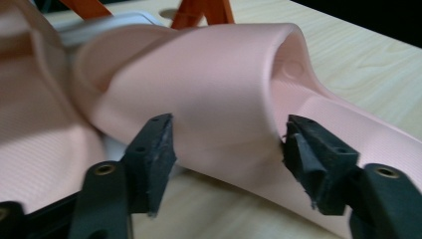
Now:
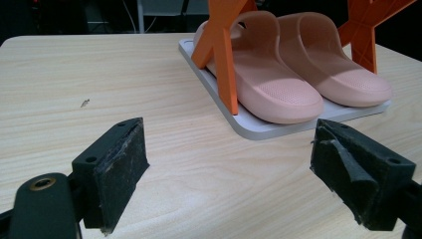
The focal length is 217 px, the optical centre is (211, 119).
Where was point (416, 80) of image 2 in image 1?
[317, 42]
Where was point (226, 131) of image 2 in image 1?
out of view
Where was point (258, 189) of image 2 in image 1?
out of view
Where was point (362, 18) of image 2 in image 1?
out of view
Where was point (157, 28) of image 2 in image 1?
[58, 6]
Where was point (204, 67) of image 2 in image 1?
out of view
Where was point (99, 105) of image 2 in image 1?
out of view
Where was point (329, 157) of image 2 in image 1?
on the gripper
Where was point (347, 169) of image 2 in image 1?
on the gripper
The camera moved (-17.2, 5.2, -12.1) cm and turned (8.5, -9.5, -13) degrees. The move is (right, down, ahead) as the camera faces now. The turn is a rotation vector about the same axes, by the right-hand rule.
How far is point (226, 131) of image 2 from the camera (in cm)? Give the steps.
Same point in image 1: out of view, so can't triangulate
Depth by eye ≈ 22.9 cm
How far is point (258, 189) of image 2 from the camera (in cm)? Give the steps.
Same point in image 1: out of view, so can't triangulate
Depth by eye ≈ 17.8 cm
